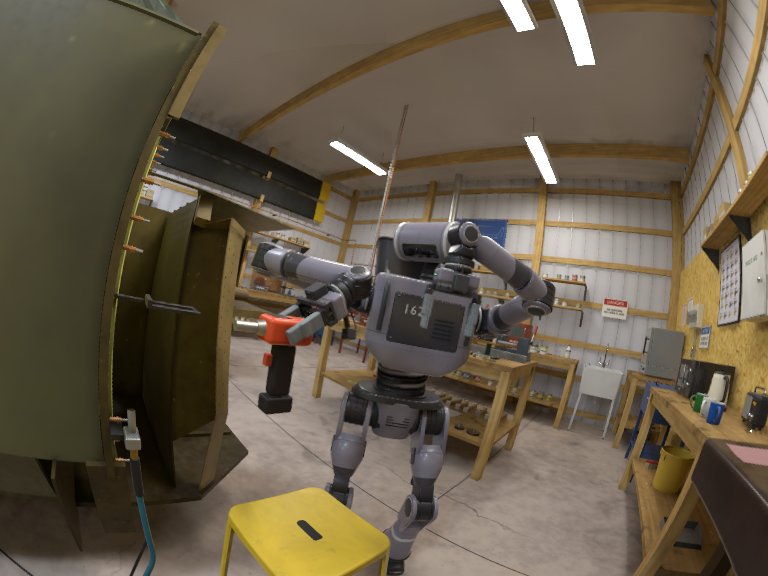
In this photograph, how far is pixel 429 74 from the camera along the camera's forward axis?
2.966 m

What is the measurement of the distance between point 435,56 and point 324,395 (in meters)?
3.922

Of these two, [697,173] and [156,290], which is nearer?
[156,290]

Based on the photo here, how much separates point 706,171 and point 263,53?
5286mm

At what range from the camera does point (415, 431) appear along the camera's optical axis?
107.0 centimetres

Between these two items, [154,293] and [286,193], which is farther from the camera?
[286,193]

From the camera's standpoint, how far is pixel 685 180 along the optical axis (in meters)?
2.639

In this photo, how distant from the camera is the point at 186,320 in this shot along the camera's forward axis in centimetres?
86.4

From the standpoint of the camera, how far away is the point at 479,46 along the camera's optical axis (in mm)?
2334

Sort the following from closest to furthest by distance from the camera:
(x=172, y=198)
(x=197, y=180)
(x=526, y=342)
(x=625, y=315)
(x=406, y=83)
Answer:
(x=526, y=342)
(x=406, y=83)
(x=625, y=315)
(x=172, y=198)
(x=197, y=180)

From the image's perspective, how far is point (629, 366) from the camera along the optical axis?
3376 millimetres

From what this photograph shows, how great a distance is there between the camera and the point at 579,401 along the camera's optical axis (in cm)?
354.7

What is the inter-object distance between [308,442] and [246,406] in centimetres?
73.6

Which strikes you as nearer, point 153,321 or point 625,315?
point 153,321

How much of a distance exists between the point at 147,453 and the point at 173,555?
1.442 feet

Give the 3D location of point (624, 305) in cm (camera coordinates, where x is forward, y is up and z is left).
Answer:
(353.5, -25.1, -344.8)

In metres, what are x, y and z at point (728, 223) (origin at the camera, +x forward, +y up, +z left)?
(1.208, 0.466, -2.488)

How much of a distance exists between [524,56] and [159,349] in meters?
3.646

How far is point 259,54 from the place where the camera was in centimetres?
287.0

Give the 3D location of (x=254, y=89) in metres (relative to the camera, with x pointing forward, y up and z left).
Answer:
(3.658, 2.918, 1.903)

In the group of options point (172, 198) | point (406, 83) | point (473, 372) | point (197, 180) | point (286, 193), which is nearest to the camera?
point (473, 372)

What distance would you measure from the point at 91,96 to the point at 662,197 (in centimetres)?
577.9

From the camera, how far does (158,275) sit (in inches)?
47.76
